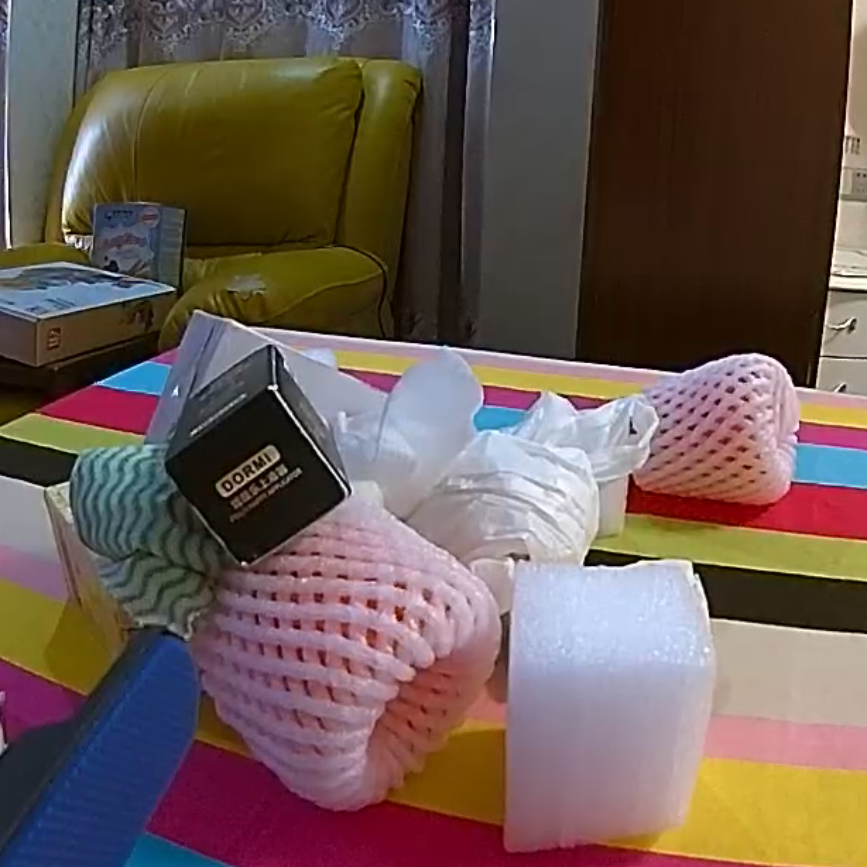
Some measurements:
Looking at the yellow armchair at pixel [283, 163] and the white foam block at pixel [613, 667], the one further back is the yellow armchair.
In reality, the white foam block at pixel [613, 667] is 2.0 inches wide.
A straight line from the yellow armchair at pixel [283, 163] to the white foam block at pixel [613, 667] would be 63.3 inches long.
